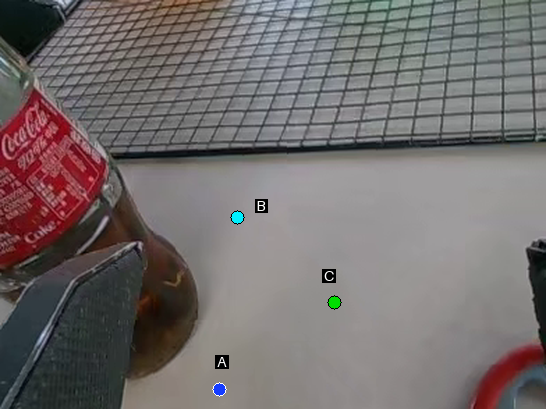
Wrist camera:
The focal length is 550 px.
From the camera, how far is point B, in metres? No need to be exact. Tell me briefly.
I'd estimate 0.24 metres.
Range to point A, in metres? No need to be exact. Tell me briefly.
0.19 metres or so.
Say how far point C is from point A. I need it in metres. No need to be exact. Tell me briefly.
My estimate is 0.05 metres.
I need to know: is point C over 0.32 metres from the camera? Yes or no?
no
